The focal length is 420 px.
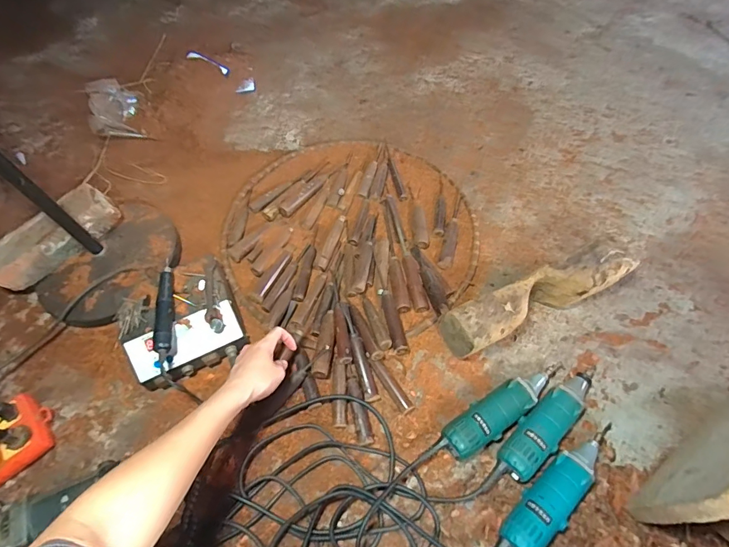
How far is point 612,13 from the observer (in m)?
1.263

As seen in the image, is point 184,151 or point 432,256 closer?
point 432,256

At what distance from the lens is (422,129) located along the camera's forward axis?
1044 mm

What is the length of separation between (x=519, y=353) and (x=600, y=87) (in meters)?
0.831

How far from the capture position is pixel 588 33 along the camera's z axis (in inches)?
48.44

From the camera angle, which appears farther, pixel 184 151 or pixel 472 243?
pixel 184 151

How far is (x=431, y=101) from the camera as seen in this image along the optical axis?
110.7 centimetres

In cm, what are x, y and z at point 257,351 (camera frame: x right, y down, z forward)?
(-15.3, 11.1, 59.5)

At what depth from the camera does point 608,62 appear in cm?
116.0

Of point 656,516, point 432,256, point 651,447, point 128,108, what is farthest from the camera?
point 128,108

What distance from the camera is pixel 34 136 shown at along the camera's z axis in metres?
1.110

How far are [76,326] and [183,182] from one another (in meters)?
0.390

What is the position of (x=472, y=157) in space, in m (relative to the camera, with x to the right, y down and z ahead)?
(0.255, -0.273, 0.986)

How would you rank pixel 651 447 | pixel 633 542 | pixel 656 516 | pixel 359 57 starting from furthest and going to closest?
pixel 359 57
pixel 651 447
pixel 633 542
pixel 656 516

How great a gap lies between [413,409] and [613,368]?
342 mm

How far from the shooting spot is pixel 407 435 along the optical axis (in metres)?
0.649

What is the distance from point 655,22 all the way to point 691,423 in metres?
1.183

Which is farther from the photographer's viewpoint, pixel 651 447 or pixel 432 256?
pixel 432 256

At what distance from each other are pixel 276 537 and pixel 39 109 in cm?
130.9

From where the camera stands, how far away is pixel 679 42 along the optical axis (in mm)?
1175

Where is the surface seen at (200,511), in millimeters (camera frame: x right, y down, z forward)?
(-239, 348, 612)

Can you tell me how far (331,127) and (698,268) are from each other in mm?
850

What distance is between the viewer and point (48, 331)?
78.4 cm
